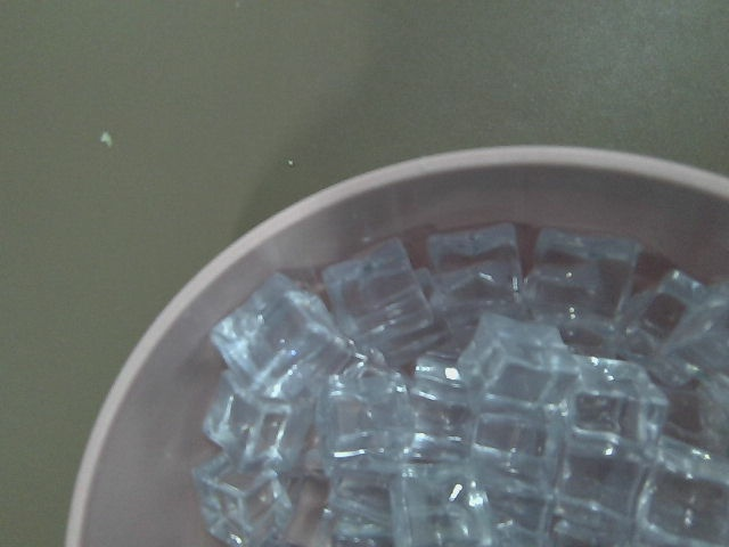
[request] Guess how far the spot at pixel 63,236 is from the lens. Use inches.
[reply] About 9.3 in from the camera.
[request] So how far away from us is the spot at pixel 157,78 in this picture? Use inches.
[reply] The spot at pixel 157,78 sits about 8.8 in away.
[request] Give an estimate of the distance between the spot at pixel 89,334 and the spot at pixel 25,210. Use inches.
[reply] roughly 2.5 in
[request] The spot at pixel 25,210 — depth? Use inches.
[reply] I'd estimate 9.4 in.
[request] Give me the range from the camera to the spot at pixel 321,50. Use inches.
[reply] Its depth is about 8.3 in.
